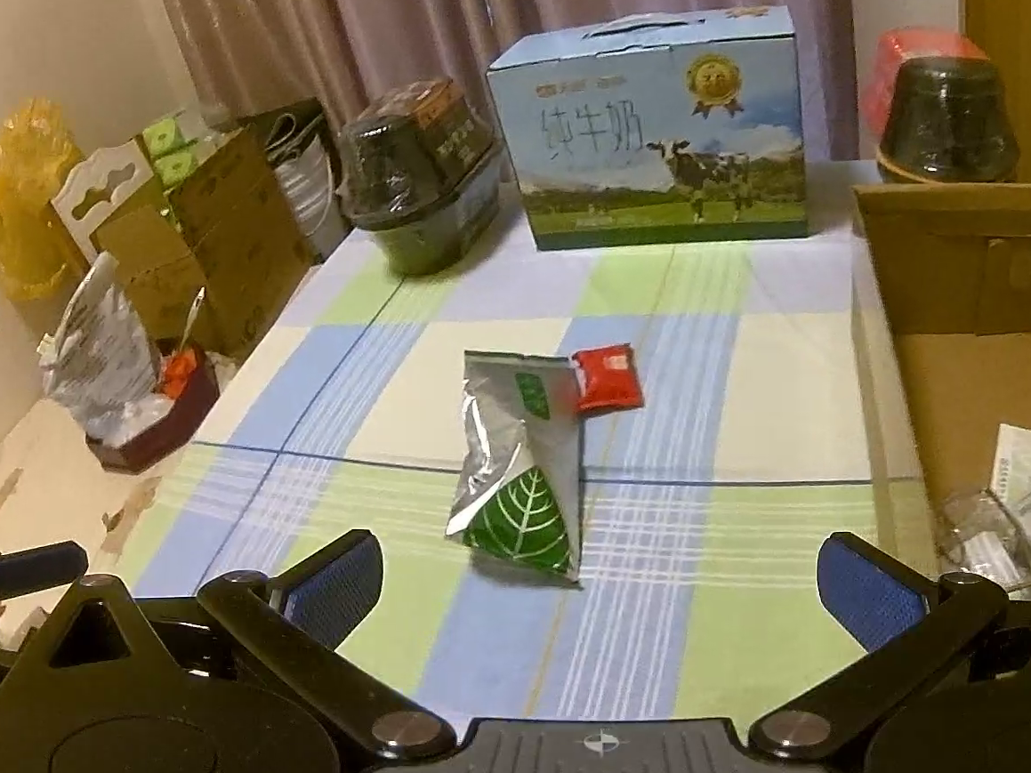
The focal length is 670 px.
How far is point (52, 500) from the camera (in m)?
0.992
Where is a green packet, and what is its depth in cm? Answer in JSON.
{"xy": [515, 507], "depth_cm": 38.8}
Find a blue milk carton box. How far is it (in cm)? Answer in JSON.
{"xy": [658, 125], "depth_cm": 55.3}
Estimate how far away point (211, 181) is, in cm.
115.3
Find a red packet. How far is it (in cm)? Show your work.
Pixel: (609, 370)
Endpoints: (581, 380), (637, 374)
Size in the image = sqrt((637 - 581)**2 + (380 - 374)**2) = 56 px
Actual size ~ 4.1 cm
Depth = focal length * actual size / size in the image = 670 * 4.1 / 56 = 49.1 cm
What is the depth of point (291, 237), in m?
1.459
